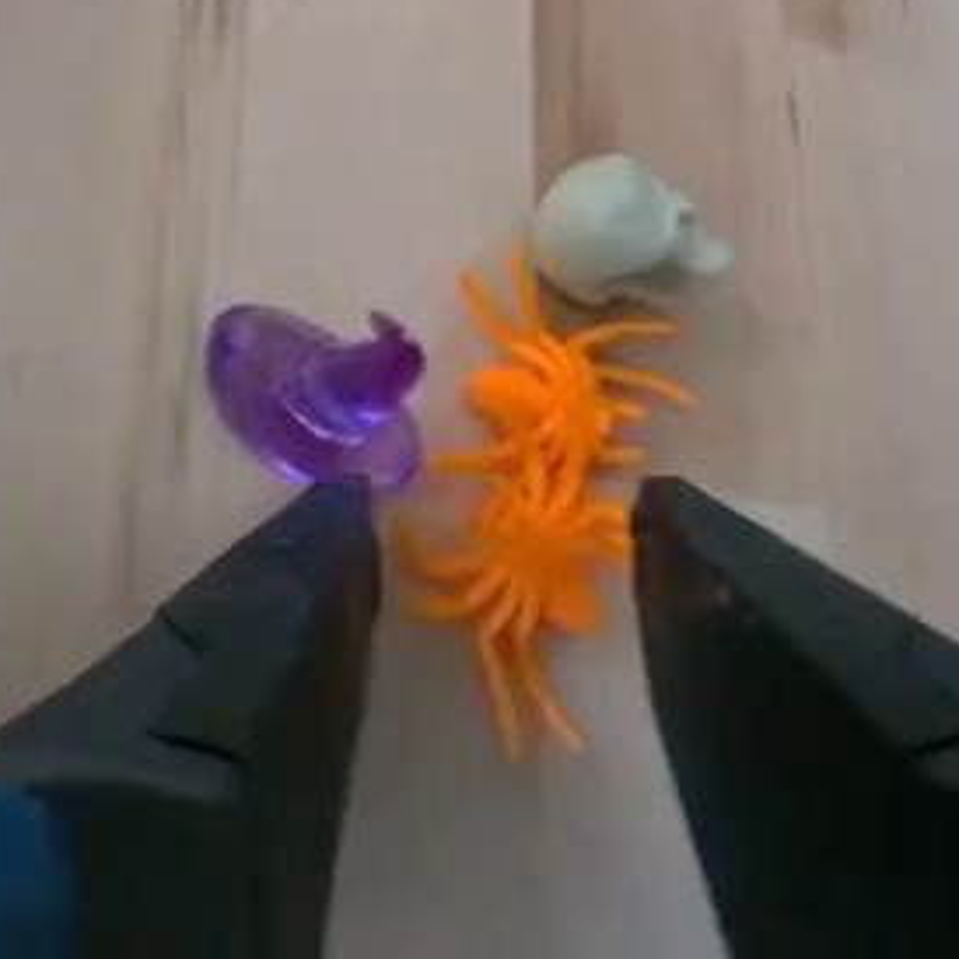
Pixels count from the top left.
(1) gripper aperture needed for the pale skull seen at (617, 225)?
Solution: ~1.8 cm
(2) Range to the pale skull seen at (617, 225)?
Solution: ~12.1 cm
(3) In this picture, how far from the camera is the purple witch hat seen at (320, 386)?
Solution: ~10.7 cm
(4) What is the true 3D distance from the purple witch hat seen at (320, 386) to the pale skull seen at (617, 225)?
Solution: ~3.8 cm
